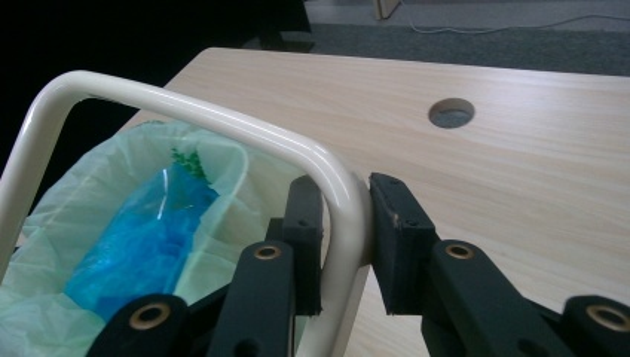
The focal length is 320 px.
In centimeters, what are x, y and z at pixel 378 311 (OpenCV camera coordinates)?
(5.3, 11.2, 27.0)

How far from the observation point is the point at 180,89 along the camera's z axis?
615 millimetres

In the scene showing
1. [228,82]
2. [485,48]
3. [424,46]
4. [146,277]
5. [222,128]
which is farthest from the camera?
[424,46]

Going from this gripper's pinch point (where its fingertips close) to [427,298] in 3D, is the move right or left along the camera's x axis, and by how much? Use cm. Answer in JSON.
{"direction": "right", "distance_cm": 1.8}

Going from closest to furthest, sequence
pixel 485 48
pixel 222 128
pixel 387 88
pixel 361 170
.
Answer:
pixel 222 128
pixel 361 170
pixel 387 88
pixel 485 48

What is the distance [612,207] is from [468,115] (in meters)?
0.16

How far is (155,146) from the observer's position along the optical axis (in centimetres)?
27.3

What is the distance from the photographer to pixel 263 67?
564mm

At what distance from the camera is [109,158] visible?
0.27 m

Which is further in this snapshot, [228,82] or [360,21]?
[360,21]

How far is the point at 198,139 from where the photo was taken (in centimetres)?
24.6

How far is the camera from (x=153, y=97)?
0.428 ft

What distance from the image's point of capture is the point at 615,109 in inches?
12.11

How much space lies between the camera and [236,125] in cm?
11.1

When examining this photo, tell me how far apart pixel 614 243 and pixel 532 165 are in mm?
87

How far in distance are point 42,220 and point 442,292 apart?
29.7cm

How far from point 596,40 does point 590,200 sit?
1363 millimetres

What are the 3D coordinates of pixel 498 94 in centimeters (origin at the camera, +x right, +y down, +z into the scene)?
(20.8, -9.5, 36.4)

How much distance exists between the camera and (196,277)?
0.18 meters

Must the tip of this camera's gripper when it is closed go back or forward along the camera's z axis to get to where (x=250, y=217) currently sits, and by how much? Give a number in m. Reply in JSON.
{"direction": "forward", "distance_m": 0.089}

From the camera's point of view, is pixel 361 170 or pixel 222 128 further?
pixel 361 170

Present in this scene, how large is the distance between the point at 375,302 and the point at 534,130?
9.20 inches

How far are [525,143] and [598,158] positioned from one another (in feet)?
0.19

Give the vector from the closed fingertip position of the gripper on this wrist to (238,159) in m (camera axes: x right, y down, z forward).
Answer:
(-0.061, -0.019, 0.110)

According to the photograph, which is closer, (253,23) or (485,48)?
(485,48)

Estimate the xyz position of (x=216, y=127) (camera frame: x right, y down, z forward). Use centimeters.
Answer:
(-3.6, -1.9, 11.7)

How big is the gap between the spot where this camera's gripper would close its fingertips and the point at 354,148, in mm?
279
